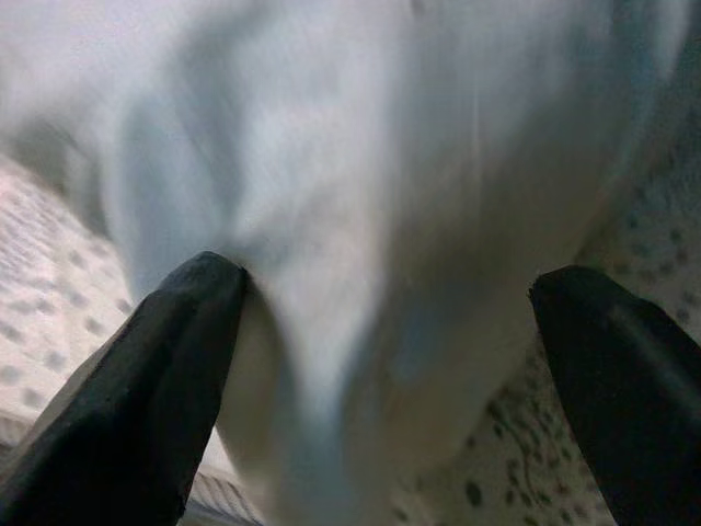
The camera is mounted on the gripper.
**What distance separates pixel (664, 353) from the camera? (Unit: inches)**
2.6 inches

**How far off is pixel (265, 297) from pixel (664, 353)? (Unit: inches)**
2.7 inches

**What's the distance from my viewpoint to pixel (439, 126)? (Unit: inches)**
3.3 inches

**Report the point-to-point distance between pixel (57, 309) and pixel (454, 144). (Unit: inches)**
9.2 inches

